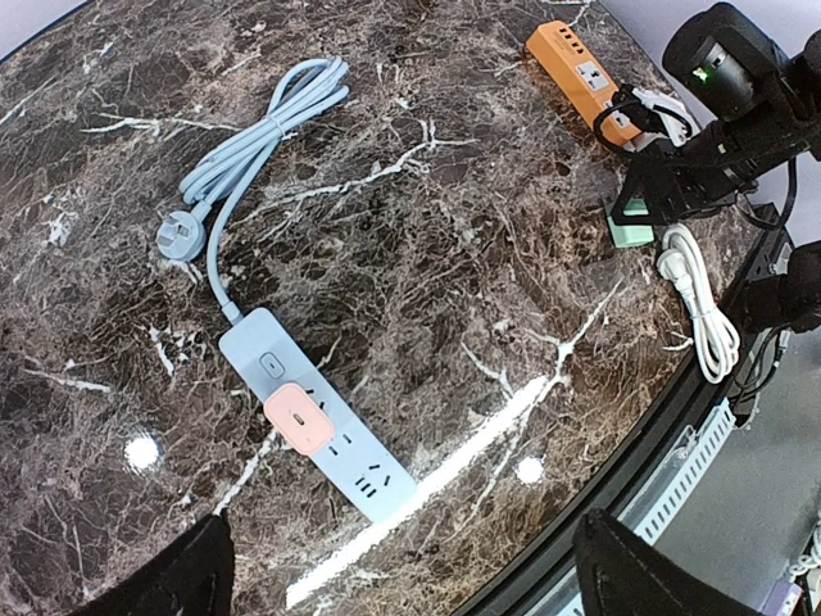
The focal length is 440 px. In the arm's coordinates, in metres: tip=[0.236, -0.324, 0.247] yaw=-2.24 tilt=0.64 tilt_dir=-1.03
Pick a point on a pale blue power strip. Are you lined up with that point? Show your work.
Pale blue power strip: pixel (258, 345)
Spot straight below the gripper: (330, 440)
Gap right in the image ≈ -0.049 m
Gap up in the image ≈ 0.064 m
Image right, in the arm's axes = (cos(yaw), sin(yaw)) = (cos(-2.24), sin(-2.24)) = (-0.620, -0.784)
Image up, in the arm's axes = (-sin(yaw), cos(yaw)) = (0.784, -0.620)
Move = gap right · image right + gap up · image up = -0.049 · (-0.620, -0.784) + 0.064 · (0.784, -0.620) = (0.081, -0.001) m
Target = tip + move = (0.236, -0.324) + (0.081, -0.001) = (0.317, -0.325) m
Length of the move = √(0.081² + (-0.001)²) = 0.081 m
Lined up (within 0.02 m)? 0.081 ≥ 0.02, so no
